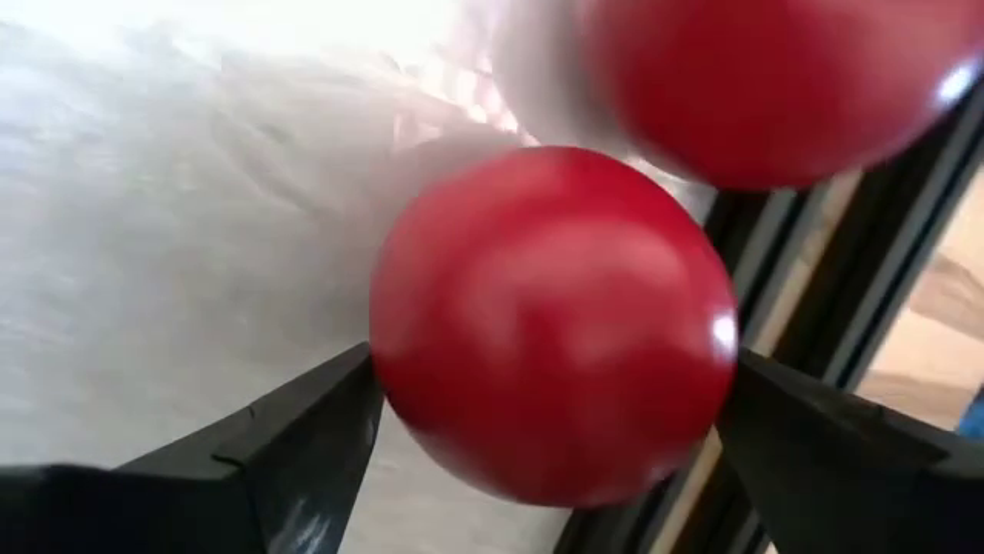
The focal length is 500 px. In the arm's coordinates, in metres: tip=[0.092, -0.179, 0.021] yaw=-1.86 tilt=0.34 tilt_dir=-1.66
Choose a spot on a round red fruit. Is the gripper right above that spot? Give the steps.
Round red fruit: pixel (549, 322)
Where the gripper would land: (542, 364)
Error right in the picture ≈ -0.012 m
Error up in the picture ≈ 0.022 m
Picture right, in the arm's axes = (cos(yaw), sin(yaw)) = (cos(-1.86), sin(-1.86)) = (-0.285, -0.958)
Picture up, in the arm's axes = (-sin(yaw), cos(yaw)) = (0.958, -0.285)
Move = error right · picture right + error up · picture up = -0.012 · (-0.285, -0.958) + 0.022 · (0.958, -0.285) = (0.024, 0.005) m
Goal = tip + move = (0.092, -0.179) + (0.024, 0.005) = (0.116, -0.174) m
Distance to move = √(0.024² + 0.005²) = 0.025 m
Lined up (within 0.02 m)? 0.025 ≥ 0.02, so no
